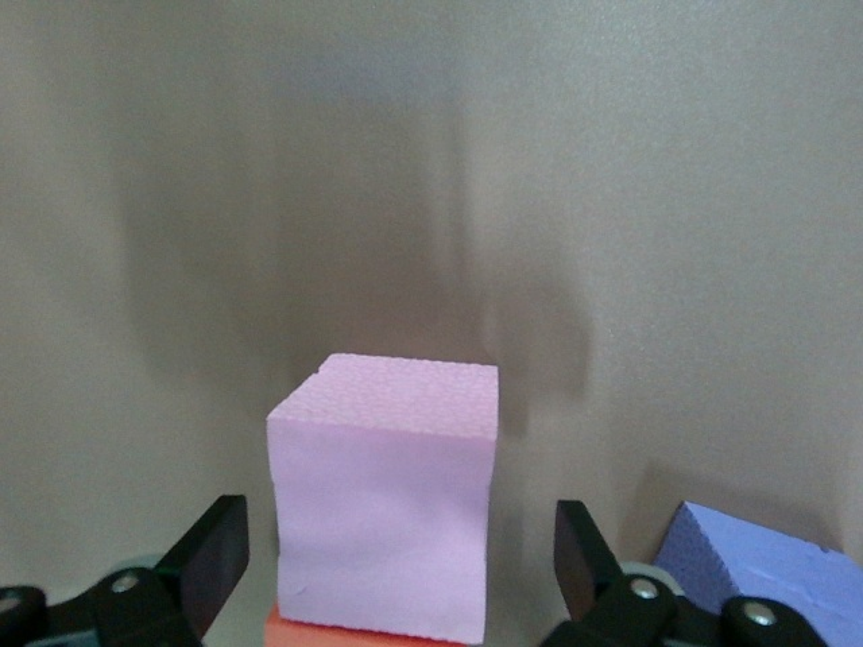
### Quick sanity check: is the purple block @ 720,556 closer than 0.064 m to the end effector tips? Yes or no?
No

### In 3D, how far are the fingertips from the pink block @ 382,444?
~48 mm

